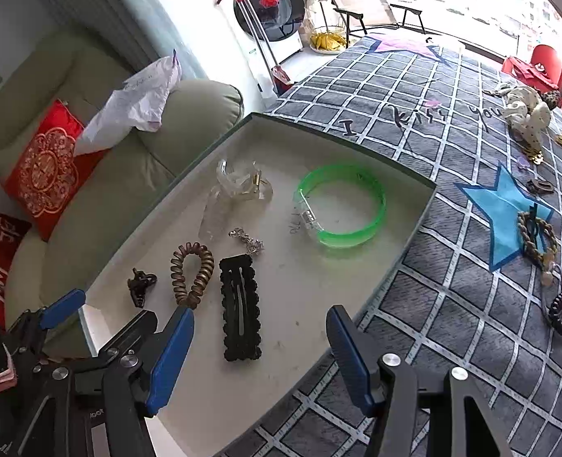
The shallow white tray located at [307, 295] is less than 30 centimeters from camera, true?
yes
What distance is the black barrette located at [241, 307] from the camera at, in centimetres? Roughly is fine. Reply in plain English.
In camera coordinates, the black barrette located at [241, 307] has a depth of 18 centimeters.
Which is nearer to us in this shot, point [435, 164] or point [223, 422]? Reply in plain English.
When point [435, 164] and point [223, 422] are compared by distance to the camera, the closer is point [223, 422].
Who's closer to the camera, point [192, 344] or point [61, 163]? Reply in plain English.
In the depth comparison of point [192, 344] and point [61, 163], the closer one is point [192, 344].
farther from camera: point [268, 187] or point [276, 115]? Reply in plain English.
Of point [268, 187] and point [276, 115], the one sitting further away is point [276, 115].
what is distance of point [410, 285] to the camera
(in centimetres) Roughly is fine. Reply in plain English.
Point [410, 285] appears at a camera distance of 17 centimeters.
